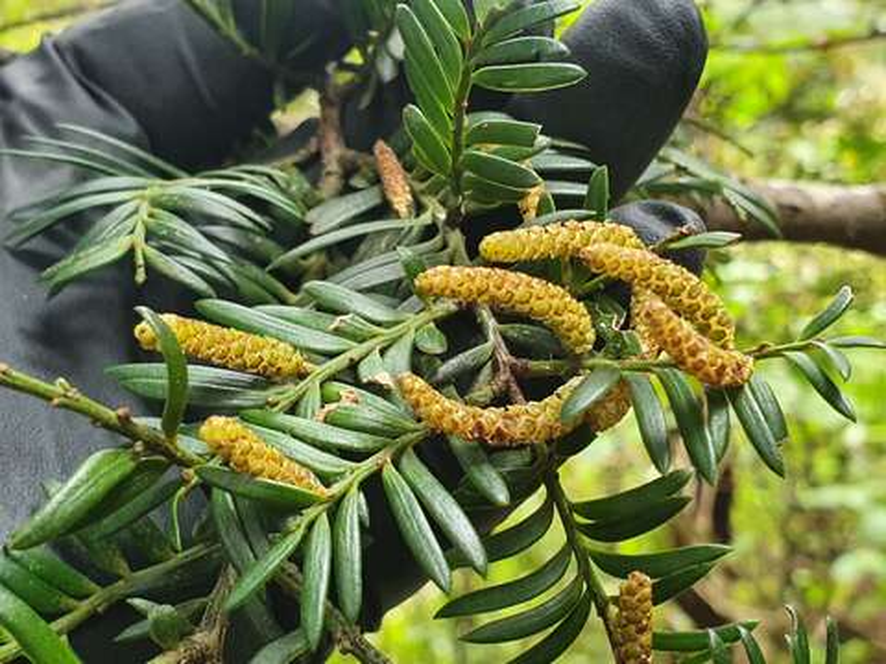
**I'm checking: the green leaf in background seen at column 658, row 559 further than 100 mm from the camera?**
yes

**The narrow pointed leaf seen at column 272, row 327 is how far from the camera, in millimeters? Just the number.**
235

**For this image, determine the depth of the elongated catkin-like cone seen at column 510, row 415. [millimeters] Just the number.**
222

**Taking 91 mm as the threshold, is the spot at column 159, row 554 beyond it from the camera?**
yes

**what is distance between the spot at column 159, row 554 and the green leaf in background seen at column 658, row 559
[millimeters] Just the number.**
71

